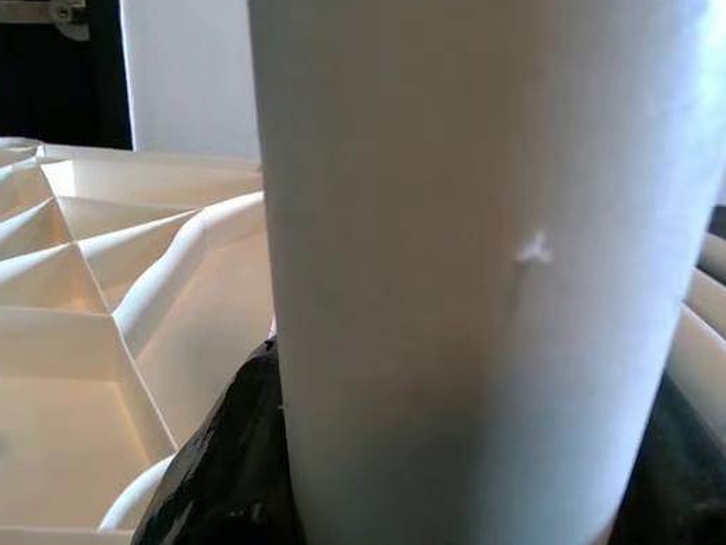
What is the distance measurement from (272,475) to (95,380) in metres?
0.225

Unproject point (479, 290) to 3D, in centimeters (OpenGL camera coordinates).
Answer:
(1.1, -0.2, -5.5)

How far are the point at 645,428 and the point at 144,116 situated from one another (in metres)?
0.697

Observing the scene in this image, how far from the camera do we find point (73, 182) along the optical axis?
1.680 ft

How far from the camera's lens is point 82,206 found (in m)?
0.438

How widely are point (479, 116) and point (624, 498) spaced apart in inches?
1.69

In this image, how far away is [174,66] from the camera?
64.7 cm

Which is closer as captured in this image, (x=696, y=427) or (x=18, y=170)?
(x=696, y=427)

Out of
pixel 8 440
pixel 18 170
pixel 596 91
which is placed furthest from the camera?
pixel 18 170

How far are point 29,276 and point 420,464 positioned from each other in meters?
0.331

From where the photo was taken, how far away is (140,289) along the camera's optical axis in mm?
313

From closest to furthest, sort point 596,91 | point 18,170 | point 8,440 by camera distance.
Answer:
point 596,91
point 8,440
point 18,170

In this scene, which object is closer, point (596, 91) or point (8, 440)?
point (596, 91)

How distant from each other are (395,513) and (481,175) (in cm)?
3.4

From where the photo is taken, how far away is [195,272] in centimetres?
36.7

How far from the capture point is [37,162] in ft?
1.695

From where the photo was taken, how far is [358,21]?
0.163 ft

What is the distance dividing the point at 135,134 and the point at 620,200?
70.1 centimetres

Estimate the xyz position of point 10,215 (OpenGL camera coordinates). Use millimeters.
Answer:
(-269, 43, -436)

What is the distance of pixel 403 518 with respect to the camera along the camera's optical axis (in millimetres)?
54

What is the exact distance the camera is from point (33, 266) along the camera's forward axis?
1.073ft

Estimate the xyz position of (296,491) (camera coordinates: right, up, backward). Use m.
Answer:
(-0.007, -0.024, -0.061)

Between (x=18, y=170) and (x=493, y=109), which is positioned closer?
(x=493, y=109)
